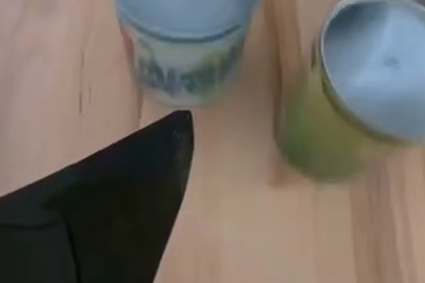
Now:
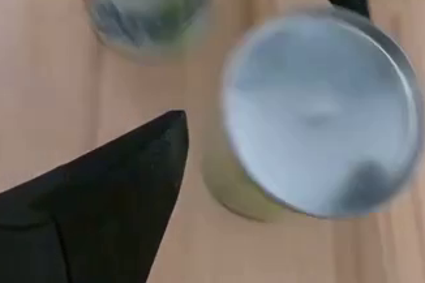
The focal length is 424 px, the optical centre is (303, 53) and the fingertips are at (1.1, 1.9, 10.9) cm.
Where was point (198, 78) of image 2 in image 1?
[229, 123]
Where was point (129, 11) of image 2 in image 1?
[170, 66]
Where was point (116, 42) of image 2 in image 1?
[156, 93]
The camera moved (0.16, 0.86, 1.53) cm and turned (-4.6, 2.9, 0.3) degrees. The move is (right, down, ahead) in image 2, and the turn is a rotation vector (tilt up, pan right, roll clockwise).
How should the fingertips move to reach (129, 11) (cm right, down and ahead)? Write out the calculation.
In image 1: (170, 66)
Lens distortion: small
Corrected for the turn = (170, 66) rotated by (4.6, -2.9, -0.3) degrees = (146, 33)
Disparity in y = 33 - 11 = 22 px
Pixels from centre = 33 - 53 = -20 px
Depth = (focal length × move down - pixels from centre × move ahead) / disparity = (424 × 0.86 - (-20) × 1.53) / 22 = (364.64 - (-30.6)) / 22 = 395.24 / 22 = 18.0 cm
Right of the camera = (x - centre x) × depth / focal length = (129 - 303) × 18.0 / 424 = -7.4 cm
Down from the camera = (y - centre y) × depth / focal length = (11 - 53) × 18.0 / 424 = -1.8 cm
Offset = (right, down, depth) - fingertips = (-7.4, -1.8, 18.0) - (1.1, 1.9, 10.9) = (-8.5, -3.7, 7.1) cm
Between the fingers? no
